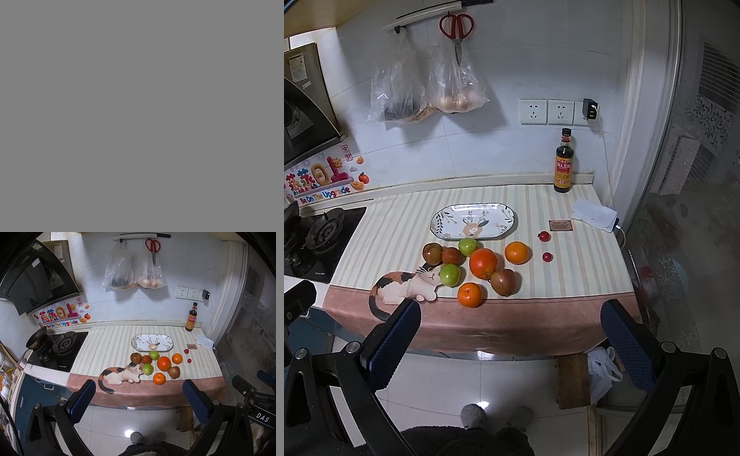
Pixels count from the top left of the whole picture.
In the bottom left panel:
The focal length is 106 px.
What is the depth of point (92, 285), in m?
0.595
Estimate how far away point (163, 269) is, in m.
0.510
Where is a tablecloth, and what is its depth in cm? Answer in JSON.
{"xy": [110, 349], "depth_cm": 69.1}
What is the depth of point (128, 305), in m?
0.727
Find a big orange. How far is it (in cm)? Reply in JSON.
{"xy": [163, 363], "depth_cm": 53.5}
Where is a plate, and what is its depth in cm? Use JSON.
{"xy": [136, 342], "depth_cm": 70.9}
